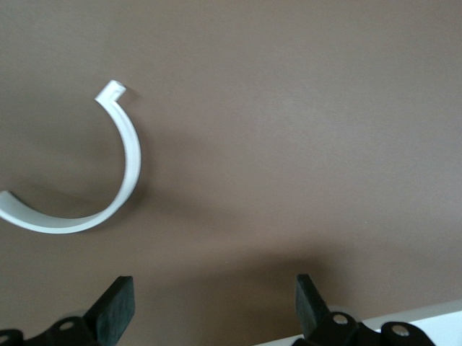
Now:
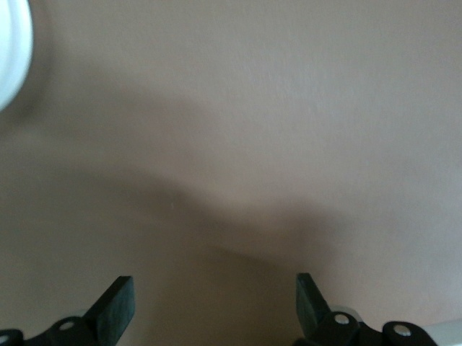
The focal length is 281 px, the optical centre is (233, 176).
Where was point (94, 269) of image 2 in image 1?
[173, 309]
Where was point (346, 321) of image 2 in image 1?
on the gripper
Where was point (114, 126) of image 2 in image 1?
[187, 210]
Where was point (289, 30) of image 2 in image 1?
[300, 139]
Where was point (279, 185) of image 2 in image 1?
[302, 241]
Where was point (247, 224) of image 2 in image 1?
[281, 271]
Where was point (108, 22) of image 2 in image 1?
[184, 148]
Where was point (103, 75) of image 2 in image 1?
[181, 179]
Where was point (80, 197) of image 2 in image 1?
[165, 258]
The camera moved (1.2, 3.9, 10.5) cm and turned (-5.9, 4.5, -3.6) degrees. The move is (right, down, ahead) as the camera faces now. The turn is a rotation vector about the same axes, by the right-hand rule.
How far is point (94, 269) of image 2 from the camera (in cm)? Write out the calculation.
In image 1: (173, 309)
Lens distortion: small
Without the rotation = (173, 309) rotated by (5.9, -4.5, 3.6) degrees = (145, 273)
Parallax in x = 145 - 94 = 51 px
Pixels from centre = 145 - 233 = -88 px
Depth = (focal length × move right - pixels from centre × move ahead) / parallax = (281 × 1.2 - (-88) × 10.5) / 51 = (337.2 - (-924)) / 51 = 1261.2 / 51 = 24.7 cm
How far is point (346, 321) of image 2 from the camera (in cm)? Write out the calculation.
In image 1: it moves with the camera, so can't triangulate
Depth ≈ 10.2 cm
